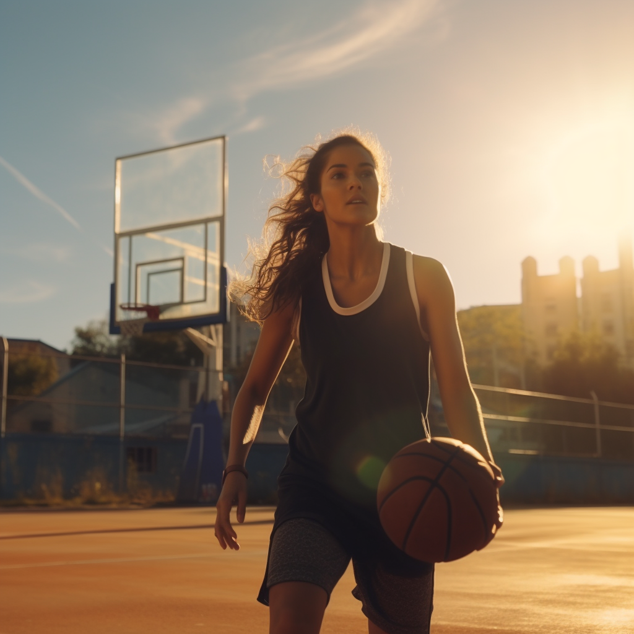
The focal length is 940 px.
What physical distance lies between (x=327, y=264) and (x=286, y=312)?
0.21 metres

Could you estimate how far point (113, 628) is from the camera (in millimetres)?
4688

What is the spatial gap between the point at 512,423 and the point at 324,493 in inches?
1051

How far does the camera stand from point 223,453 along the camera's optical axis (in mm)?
21641

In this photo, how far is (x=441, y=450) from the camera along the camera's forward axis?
2.45 meters

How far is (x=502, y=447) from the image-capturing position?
2777 centimetres

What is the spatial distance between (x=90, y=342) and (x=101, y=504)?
5161 cm

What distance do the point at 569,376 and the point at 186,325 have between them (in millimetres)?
38641

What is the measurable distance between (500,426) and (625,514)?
32.2 ft

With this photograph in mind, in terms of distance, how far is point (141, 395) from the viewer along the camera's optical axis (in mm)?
23500

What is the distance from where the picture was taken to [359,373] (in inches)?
109

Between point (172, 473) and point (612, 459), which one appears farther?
point (612, 459)

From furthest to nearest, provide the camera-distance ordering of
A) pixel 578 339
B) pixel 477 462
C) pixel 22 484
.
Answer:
pixel 578 339, pixel 22 484, pixel 477 462

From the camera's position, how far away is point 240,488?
112 inches

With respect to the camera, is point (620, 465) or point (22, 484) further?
point (620, 465)

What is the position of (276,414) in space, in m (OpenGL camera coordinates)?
(-1.16, -2.79, -26.98)

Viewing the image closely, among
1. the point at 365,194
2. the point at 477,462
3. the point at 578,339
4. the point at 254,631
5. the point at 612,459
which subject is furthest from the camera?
the point at 578,339

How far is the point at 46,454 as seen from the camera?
68.3 feet

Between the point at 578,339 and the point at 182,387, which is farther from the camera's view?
the point at 578,339

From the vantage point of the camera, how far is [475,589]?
20.7 feet

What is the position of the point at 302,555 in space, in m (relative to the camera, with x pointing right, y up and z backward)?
(-0.04, -0.63, -2.51)

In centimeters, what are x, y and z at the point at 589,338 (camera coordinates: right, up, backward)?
(1638, -132, -5678)

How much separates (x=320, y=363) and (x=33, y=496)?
61.4 ft
